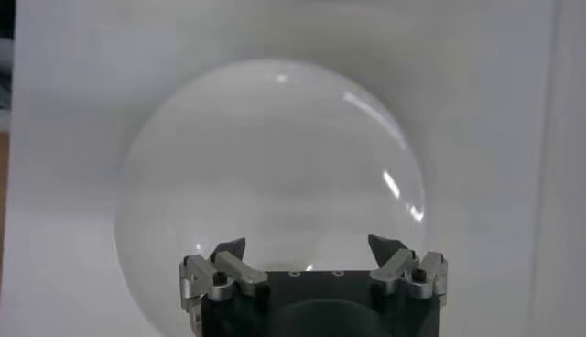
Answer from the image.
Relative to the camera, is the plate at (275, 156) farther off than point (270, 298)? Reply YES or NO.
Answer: YES
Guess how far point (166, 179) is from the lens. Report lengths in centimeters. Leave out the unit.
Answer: 29.3
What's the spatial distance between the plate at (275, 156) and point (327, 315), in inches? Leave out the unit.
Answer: 8.0
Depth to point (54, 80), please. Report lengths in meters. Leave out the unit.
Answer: 0.288
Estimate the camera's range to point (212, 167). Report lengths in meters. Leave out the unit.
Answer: 0.305
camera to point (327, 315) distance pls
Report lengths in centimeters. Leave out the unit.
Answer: 13.2
